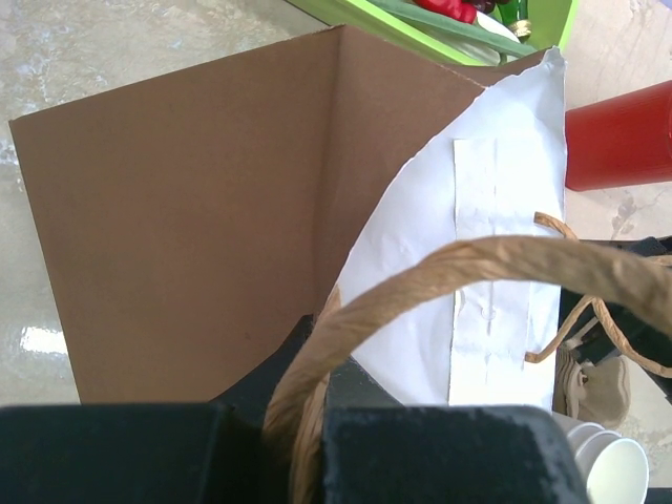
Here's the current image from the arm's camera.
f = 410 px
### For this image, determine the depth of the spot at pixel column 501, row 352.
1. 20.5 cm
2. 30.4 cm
1.

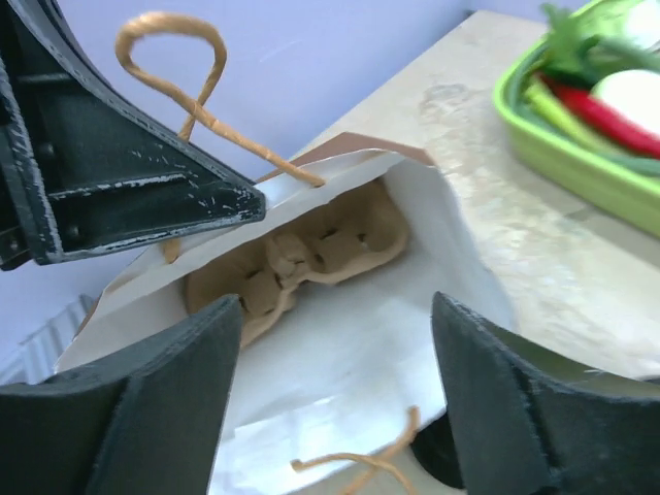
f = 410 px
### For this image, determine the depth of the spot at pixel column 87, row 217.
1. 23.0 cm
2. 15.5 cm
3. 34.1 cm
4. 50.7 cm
2.

